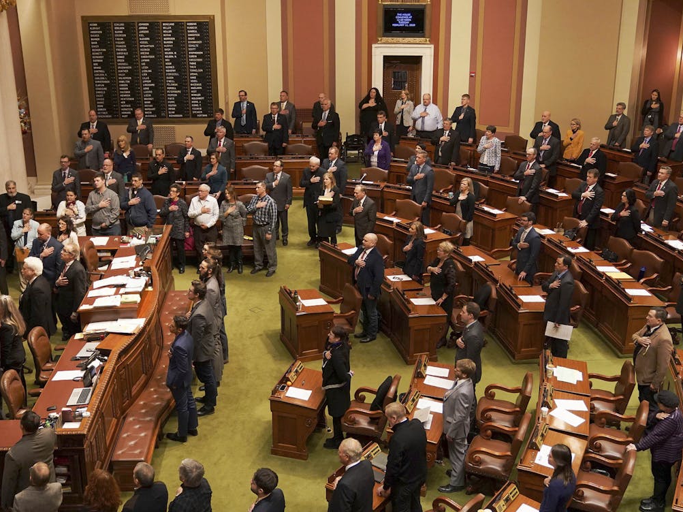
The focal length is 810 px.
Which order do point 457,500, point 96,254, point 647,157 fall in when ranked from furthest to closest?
1. point 647,157
2. point 96,254
3. point 457,500

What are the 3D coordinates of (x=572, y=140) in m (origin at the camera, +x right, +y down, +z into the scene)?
(4.50, -2.25, 15.78)

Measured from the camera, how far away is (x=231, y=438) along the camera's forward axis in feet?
28.5

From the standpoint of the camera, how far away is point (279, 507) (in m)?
5.94

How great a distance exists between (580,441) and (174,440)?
416 centimetres

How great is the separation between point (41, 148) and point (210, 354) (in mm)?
9767

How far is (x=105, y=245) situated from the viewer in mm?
11706

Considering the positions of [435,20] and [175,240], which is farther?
[435,20]

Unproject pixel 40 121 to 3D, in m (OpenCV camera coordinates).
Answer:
(-6.13, -2.74, 16.43)

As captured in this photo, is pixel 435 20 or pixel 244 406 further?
pixel 435 20

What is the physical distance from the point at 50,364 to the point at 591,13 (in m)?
14.3

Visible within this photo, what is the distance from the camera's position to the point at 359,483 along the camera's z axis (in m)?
6.06

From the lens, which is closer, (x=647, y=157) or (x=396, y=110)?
(x=647, y=157)

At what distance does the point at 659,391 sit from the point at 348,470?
367 cm

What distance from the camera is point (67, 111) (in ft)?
56.6

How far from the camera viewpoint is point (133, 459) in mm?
7676

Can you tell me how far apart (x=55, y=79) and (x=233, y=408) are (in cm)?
1012

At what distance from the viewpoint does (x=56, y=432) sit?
22.5ft

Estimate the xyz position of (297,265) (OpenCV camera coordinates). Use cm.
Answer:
(-74, 15, 1358)

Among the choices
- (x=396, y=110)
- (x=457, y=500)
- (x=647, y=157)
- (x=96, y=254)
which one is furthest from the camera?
(x=396, y=110)

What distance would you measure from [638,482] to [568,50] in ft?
41.3

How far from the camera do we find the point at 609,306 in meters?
10.9

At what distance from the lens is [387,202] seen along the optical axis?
14980mm
